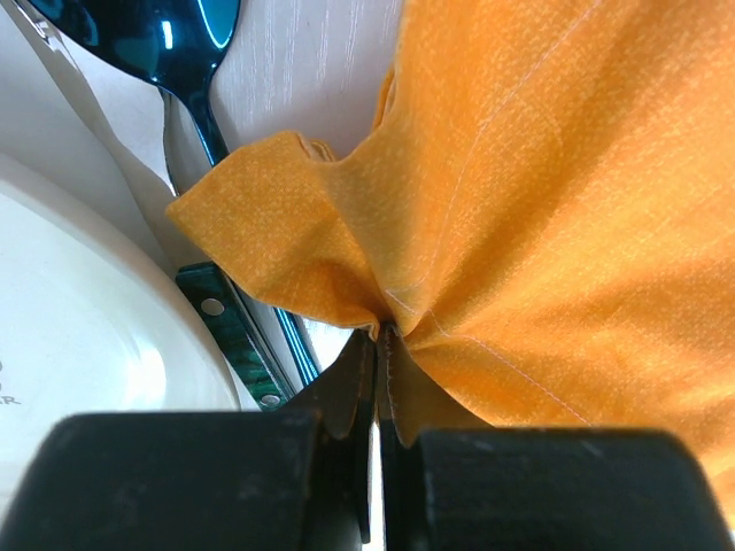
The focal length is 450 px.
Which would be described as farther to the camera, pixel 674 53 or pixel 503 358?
pixel 503 358

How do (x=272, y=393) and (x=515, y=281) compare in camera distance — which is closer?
(x=515, y=281)

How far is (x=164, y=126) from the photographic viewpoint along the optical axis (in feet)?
0.337

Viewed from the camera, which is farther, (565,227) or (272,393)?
(272,393)

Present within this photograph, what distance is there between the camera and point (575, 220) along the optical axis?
0.390 ft

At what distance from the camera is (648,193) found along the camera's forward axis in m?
0.115

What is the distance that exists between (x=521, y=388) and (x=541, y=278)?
0.157 feet

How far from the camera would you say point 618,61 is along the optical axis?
9.7 cm

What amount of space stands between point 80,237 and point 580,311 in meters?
0.136

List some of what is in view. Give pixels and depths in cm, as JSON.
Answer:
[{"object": "teal spoon", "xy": [173, 47], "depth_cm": 9.1}, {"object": "white plate", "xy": [80, 333], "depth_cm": 14.0}]

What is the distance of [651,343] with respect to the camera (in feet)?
0.491

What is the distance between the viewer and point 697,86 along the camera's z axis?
3.90 inches

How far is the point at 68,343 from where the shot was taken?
0.142 m

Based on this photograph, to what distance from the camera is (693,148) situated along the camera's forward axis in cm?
10.8

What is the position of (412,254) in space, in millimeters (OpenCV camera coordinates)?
(10, -6, 119)

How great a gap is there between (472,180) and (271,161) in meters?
0.049

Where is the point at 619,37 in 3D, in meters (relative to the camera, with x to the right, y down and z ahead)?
(0.052, -0.051, 0.094)

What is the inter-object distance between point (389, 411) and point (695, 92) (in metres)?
0.098
